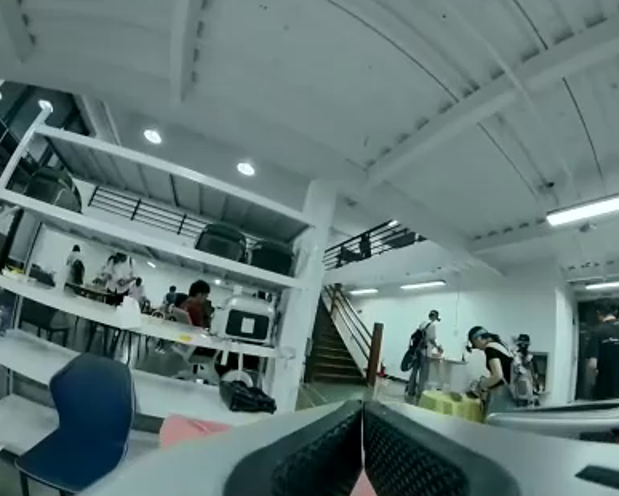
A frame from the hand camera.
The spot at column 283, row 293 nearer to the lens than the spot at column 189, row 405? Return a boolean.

False

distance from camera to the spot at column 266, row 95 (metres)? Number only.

1.87

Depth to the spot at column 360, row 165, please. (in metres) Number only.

2.38

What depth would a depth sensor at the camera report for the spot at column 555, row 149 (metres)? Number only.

1.13

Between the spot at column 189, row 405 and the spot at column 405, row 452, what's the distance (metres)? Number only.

1.50

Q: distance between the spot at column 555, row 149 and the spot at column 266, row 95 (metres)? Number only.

2.22

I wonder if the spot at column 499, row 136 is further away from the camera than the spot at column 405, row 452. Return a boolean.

True

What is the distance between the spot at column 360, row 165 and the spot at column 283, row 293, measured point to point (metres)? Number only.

1.49

